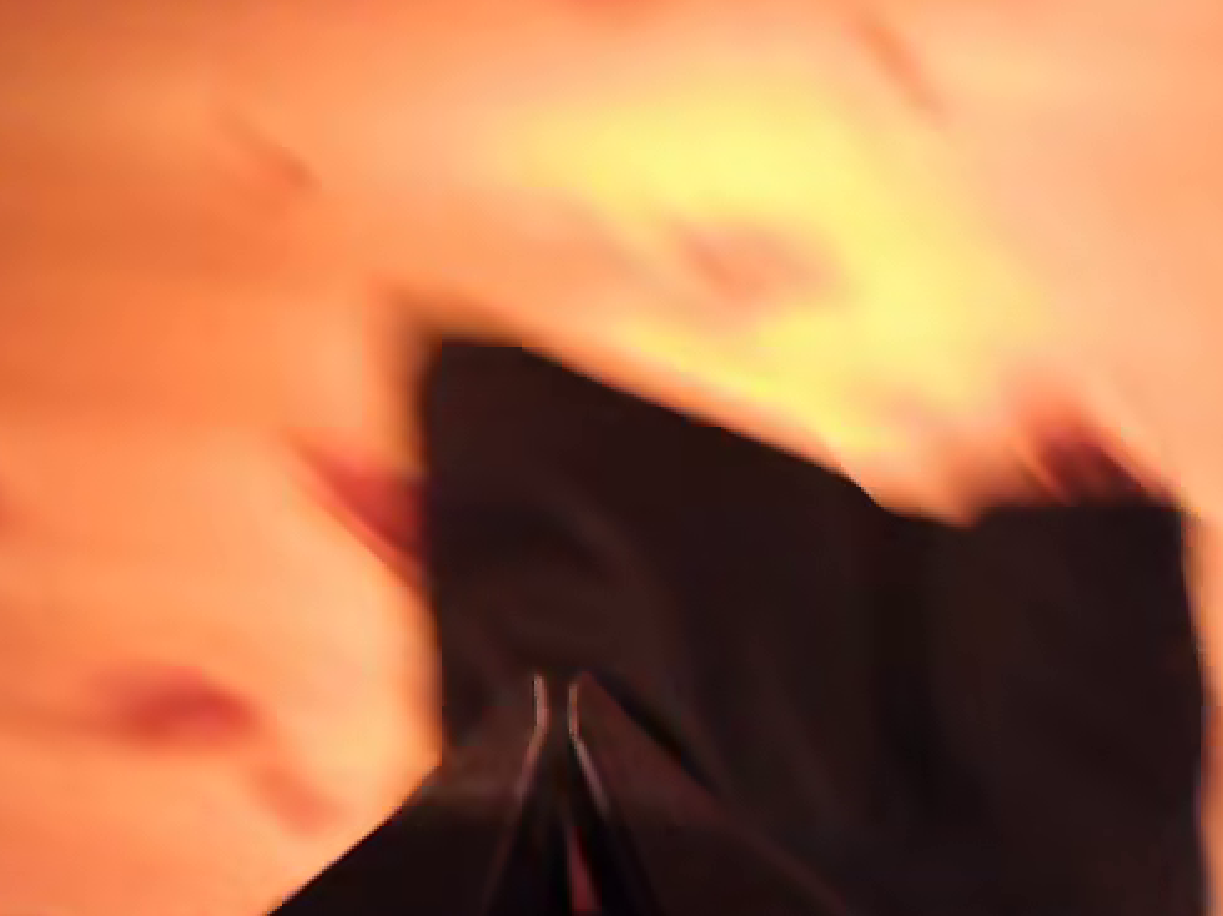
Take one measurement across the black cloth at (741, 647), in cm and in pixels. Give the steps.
True size ≈ 20.3 cm
Edge pixels: (428, 572), (1202, 758)
Size in the image = √((1202 - 428)² + (758 - 572)²) = 796 px
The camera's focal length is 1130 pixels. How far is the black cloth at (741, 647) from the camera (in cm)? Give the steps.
Distance from the camera = focal length · true size / size in the image = 1130 · 20.3 / 796 = 28.8 cm
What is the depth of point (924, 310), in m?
0.348
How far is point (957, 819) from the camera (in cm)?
28.0
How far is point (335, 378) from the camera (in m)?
0.352
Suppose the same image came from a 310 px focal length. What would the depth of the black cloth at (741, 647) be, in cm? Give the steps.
Distance from the camera = focal length · true size / size in the image = 310 · 20.3 / 796 = 7.9 cm
